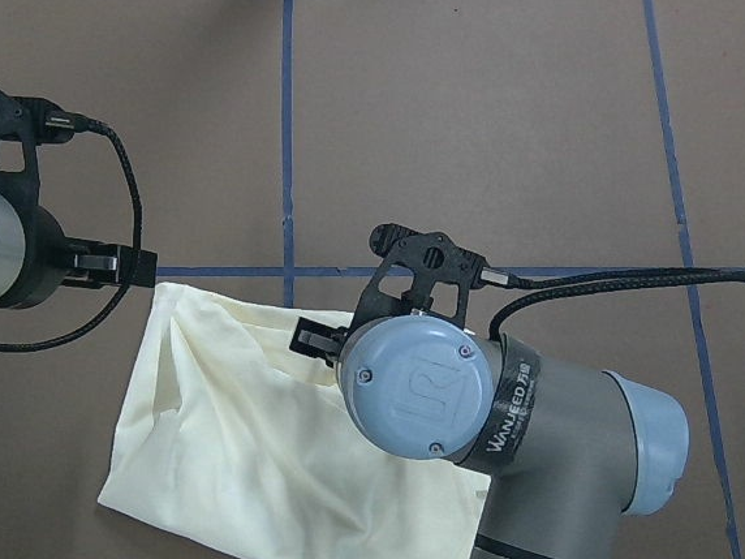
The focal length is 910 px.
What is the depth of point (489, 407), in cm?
48.2
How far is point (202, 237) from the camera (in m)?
0.91
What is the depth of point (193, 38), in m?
0.99
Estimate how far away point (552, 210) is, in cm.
92.9
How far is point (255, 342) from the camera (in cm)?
81.3
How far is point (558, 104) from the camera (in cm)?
97.6
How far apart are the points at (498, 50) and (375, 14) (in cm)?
14.2
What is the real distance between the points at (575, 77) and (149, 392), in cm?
57.0
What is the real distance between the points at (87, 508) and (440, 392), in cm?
44.1
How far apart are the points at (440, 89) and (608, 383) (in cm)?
55.8
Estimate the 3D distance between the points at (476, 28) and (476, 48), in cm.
3.4
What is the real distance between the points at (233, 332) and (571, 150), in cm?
41.7
